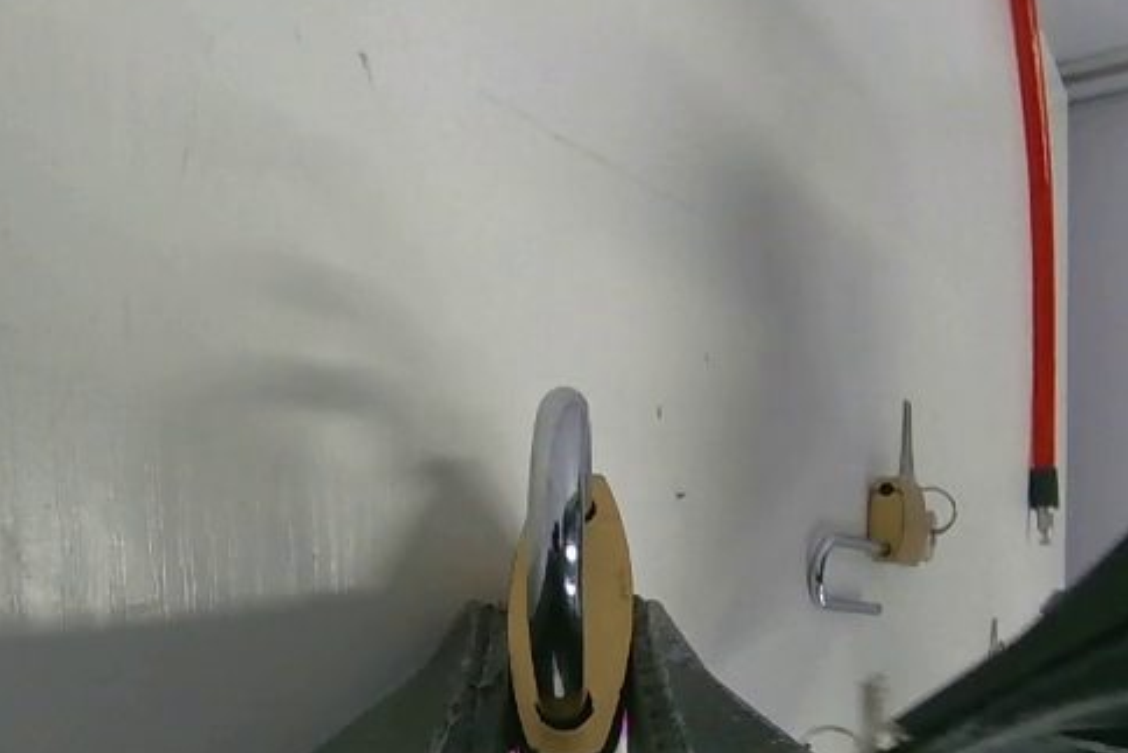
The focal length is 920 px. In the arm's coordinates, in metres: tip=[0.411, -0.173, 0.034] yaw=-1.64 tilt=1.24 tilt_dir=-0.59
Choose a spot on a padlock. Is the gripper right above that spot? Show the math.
Padlock: at (569, 642)
Spot straight below the gripper: (494, 618)
Error right in the picture ≈ -0.029 m (measured in the arm's xy plane; from this camera angle, the point appears right of the landing spot)
Error up in the picture ≈ -0.001 m
Picture right, in the arm's axes = (cos(yaw), sin(yaw)) = (cos(-1.64), sin(-1.64)) = (-0.069, -0.998)
Picture up, in the arm's axes = (-sin(yaw), cos(yaw)) = (0.998, -0.069)
Move = error right * picture right + error up * picture up = -0.029 * (-0.069, -0.998) + (-0.001) * (0.998, -0.069) = (0.001, 0.029) m
Target = tip + move = (0.411, -0.173) + (0.001, 0.029) = (0.412, -0.144) m
Distance to move = sqrt(0.001^2 + 0.029^2) = 0.029 m
Lined up (within 0.02 m)? 0.029 >= 0.02, so no
